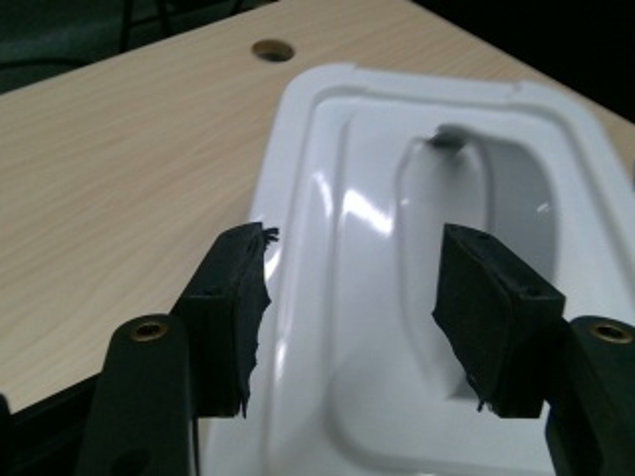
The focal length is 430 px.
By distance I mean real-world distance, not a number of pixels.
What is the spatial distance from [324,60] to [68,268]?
34.8 cm

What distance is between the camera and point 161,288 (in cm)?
29.5

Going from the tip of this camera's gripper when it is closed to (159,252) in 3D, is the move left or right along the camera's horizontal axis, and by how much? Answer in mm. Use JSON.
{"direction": "left", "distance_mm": 125}

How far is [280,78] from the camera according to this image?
0.46 meters

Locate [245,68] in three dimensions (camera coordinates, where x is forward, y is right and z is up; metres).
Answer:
(0.462, -0.078, 0.183)

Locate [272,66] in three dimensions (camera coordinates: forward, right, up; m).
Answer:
(0.472, -0.049, 0.189)

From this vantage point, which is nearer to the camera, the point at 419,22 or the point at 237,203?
the point at 237,203

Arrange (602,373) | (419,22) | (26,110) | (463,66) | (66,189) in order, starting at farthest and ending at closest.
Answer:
(419,22)
(463,66)
(26,110)
(66,189)
(602,373)

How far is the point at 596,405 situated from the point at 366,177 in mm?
174

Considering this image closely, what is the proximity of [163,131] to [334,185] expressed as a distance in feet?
0.77

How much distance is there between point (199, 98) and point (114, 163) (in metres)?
0.11

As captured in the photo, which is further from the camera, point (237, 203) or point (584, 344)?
point (237, 203)

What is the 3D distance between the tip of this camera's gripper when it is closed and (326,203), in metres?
0.10

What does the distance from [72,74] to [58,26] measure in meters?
1.44

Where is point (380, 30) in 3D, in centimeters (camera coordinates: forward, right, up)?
(54.9, 8.0, 26.6)

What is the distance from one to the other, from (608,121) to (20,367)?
23.73 inches

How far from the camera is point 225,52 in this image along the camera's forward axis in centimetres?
47.6

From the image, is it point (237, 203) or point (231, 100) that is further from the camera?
point (231, 100)

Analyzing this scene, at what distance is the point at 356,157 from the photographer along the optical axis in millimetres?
227

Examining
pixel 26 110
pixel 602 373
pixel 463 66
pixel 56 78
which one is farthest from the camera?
pixel 463 66

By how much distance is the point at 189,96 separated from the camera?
0.42 metres

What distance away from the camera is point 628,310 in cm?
18.7

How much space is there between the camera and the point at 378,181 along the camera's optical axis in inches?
8.74

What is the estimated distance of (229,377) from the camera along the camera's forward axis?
0.252ft

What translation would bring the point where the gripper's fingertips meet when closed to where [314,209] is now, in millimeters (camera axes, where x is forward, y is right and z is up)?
(94, -12, 20)

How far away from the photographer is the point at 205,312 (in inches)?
2.89

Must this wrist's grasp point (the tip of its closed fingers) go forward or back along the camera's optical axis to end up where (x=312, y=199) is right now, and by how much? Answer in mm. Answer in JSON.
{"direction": "forward", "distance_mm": 96}
